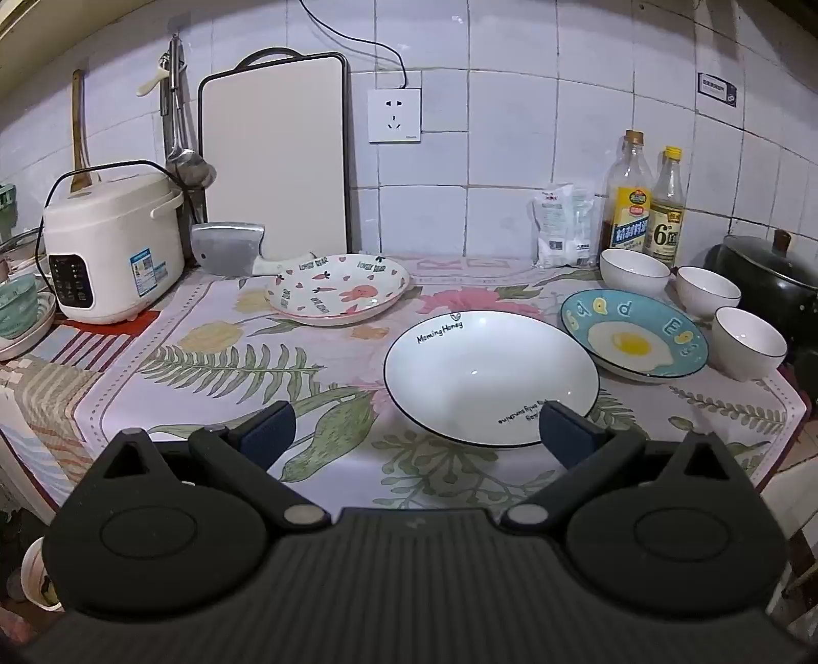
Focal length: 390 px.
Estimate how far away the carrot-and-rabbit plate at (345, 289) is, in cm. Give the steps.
Real size ≈ 19.6 cm
Edges: (268, 298), (410, 282)
Apparent size = √((410 − 268)² + (298 − 282)²) = 143 px
Depth = focal length × real size / apparent size = 390 × 19.6 / 143 = 53.5 cm
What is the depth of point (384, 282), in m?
0.557
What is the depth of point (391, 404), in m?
0.354
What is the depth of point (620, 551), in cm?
4.6
